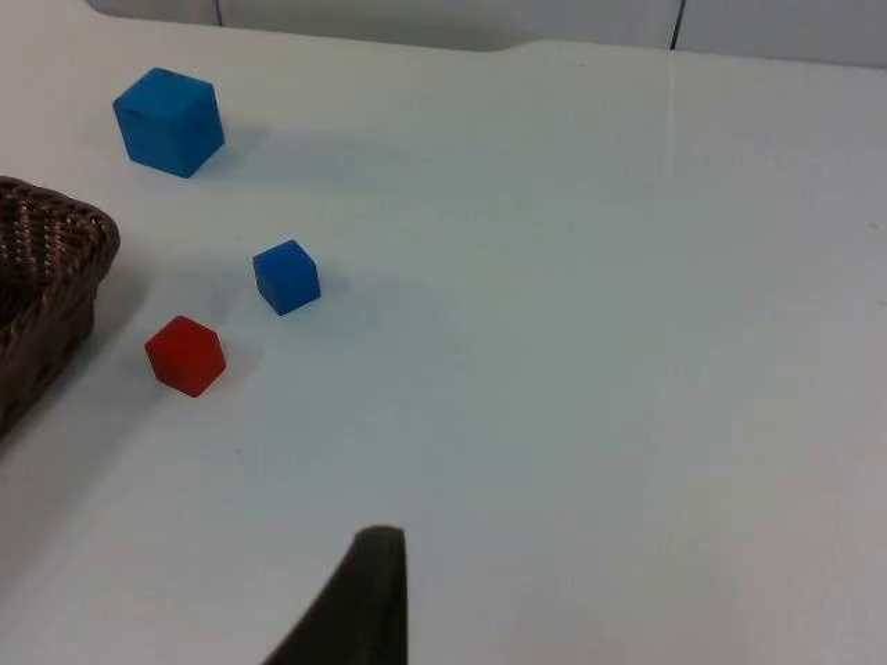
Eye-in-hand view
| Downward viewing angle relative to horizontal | 48° |
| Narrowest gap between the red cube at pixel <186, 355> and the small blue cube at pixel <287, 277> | 4.6 cm |
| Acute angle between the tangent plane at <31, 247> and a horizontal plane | 61° |
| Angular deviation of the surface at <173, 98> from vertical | 89° |
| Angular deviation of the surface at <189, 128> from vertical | 1° |
